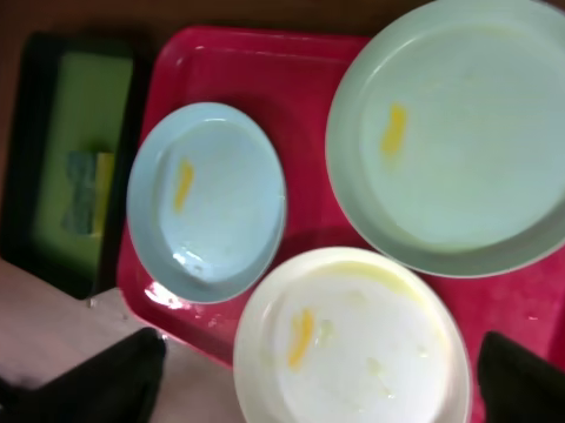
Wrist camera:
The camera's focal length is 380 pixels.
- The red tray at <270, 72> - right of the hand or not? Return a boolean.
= False
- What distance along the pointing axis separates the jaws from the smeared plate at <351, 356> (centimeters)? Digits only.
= 15.7
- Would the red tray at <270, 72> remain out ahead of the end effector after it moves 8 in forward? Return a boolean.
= True
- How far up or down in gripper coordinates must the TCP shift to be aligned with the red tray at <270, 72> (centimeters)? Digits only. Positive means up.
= 4.1
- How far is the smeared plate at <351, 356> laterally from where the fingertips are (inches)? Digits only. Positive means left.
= -1.0
